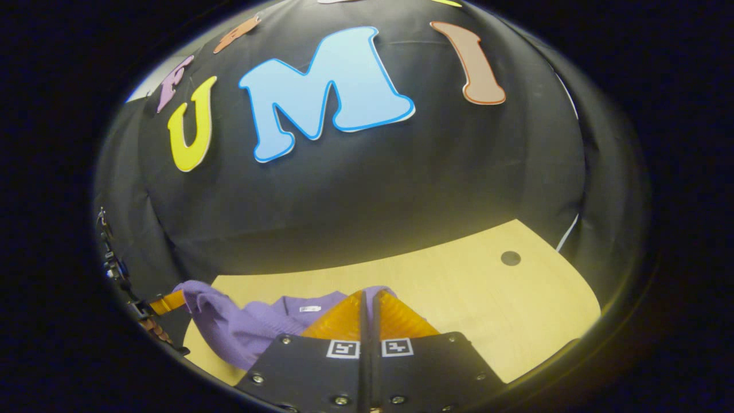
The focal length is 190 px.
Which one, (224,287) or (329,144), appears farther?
(224,287)

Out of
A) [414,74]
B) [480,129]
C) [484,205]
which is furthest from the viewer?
[484,205]

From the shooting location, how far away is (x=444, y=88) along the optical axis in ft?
0.884

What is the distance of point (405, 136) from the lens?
1.065ft

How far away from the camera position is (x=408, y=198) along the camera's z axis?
1.282 feet

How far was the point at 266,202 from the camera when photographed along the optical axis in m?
0.390

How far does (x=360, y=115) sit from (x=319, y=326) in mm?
350

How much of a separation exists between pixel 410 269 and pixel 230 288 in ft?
1.930

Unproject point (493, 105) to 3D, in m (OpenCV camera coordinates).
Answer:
(0.287, -0.274, 0.278)

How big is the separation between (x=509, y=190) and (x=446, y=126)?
0.878ft

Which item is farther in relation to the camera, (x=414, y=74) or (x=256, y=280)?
(x=256, y=280)

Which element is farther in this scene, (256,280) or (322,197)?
(256,280)

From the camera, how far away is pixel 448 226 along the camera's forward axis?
0.430 meters

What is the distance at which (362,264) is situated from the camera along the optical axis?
46.7cm

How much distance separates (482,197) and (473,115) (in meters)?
0.223

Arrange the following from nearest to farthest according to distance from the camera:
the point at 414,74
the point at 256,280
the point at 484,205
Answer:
1. the point at 414,74
2. the point at 484,205
3. the point at 256,280

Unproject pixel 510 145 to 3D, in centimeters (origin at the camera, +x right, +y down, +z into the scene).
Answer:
(35.1, -18.3, 32.7)

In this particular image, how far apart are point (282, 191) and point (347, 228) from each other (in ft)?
0.578

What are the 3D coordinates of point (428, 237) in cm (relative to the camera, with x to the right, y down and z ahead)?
(15.1, 7.4, 44.3)

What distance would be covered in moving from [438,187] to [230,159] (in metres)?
0.498

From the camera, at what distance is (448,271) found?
0.363 metres

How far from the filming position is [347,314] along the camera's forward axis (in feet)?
0.329

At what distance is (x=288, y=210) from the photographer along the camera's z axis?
15.71 inches
